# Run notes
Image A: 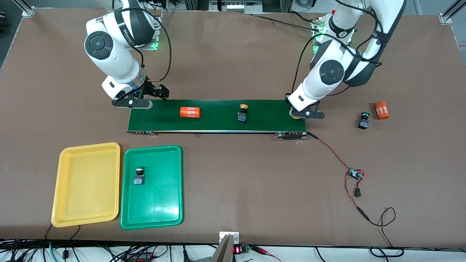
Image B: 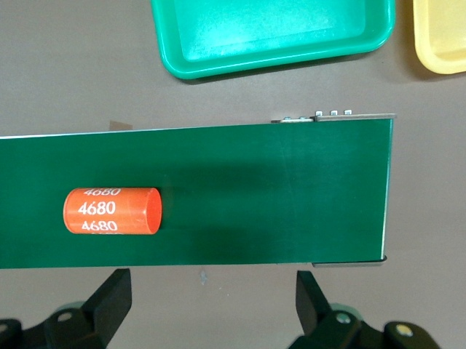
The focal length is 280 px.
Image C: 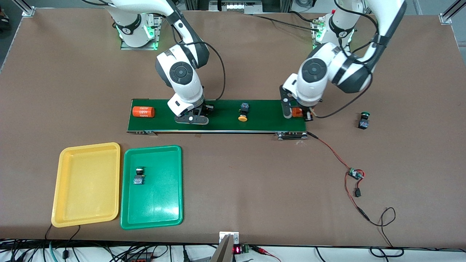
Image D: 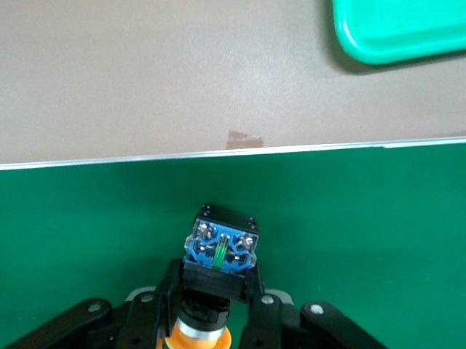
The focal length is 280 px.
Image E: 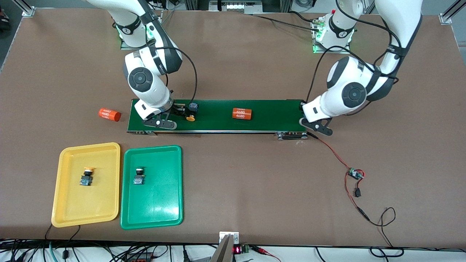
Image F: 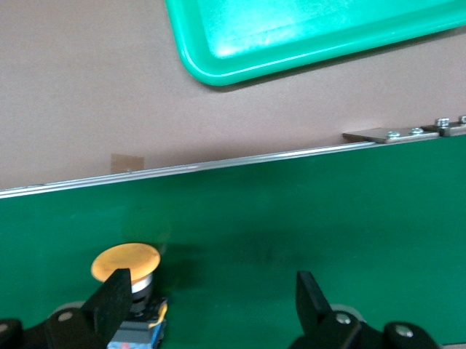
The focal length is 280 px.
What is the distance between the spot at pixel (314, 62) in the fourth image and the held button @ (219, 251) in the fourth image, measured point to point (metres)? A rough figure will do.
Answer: 0.16
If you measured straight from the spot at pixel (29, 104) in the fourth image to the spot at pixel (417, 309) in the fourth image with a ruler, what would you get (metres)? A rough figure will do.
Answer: 0.32
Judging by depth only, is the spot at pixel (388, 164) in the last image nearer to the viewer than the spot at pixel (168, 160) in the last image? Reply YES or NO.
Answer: YES
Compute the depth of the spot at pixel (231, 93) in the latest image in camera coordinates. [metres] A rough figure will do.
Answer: 0.23
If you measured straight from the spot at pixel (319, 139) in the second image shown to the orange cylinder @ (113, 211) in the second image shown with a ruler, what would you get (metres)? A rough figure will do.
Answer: 0.21
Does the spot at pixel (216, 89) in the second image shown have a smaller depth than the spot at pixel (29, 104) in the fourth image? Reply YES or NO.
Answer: NO
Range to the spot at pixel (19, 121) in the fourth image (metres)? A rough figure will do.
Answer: 0.23
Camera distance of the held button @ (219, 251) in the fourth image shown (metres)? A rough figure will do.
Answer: 0.14
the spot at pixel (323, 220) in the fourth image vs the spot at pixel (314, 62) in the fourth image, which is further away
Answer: spot at pixel (314, 62) in the fourth image
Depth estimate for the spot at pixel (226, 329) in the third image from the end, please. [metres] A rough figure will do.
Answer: 0.16
